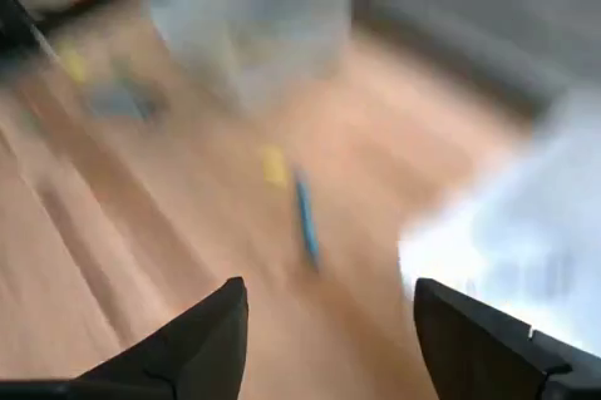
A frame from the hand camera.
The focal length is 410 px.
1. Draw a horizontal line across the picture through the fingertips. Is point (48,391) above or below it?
below
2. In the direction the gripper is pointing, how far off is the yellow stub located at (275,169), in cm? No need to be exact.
29 cm
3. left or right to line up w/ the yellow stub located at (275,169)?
left
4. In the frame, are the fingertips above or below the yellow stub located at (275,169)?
below
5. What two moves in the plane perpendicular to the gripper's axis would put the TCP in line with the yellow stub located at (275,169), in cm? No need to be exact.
left: 3 cm; down: 3 cm
